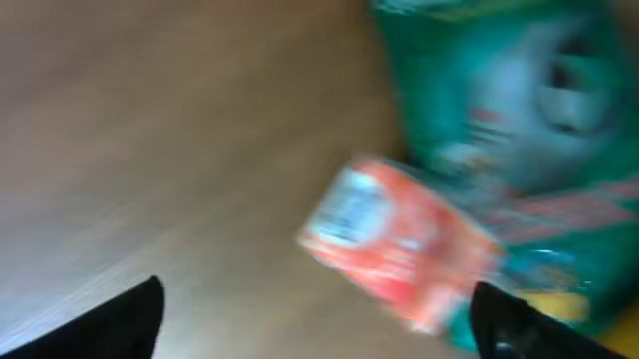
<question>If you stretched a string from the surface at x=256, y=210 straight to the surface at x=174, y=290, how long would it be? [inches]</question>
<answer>About 2.4 in, straight-line.</answer>
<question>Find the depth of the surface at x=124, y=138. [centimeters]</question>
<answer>About 18.8 cm from the camera.</answer>
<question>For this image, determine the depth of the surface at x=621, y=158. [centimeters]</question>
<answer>Estimated at 16.8 cm.</answer>
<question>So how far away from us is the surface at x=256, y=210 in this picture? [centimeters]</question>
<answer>Its depth is about 17.9 cm.</answer>
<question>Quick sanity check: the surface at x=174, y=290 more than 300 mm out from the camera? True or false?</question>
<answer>false</answer>
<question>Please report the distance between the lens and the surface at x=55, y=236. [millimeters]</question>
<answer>About 181 mm.</answer>
